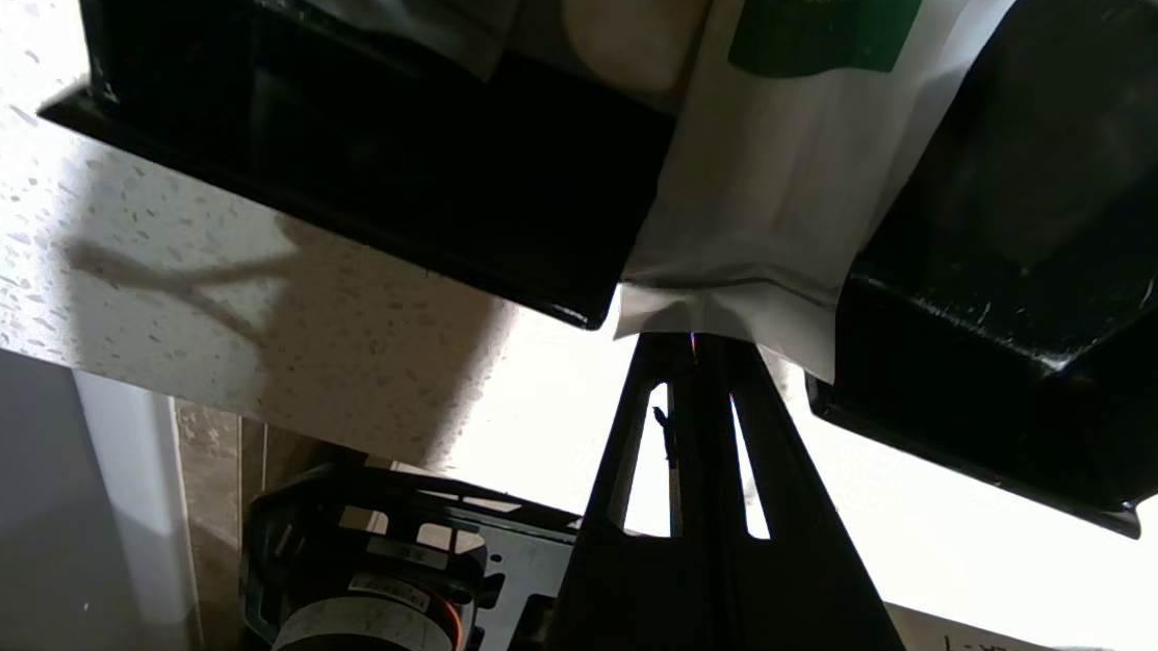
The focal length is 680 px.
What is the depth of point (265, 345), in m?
0.202
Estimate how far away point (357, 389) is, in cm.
21.3
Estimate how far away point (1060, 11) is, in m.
0.120
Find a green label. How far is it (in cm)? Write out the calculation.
Location: (818, 24)
Edges: (737, 28), (909, 28)
Apparent span = 909 - 737 = 172 px
Physical span ≈ 2.8 cm
Distance = focal length × physical span / apparent span = 680 × 2.8 / 172 = 11.1 cm
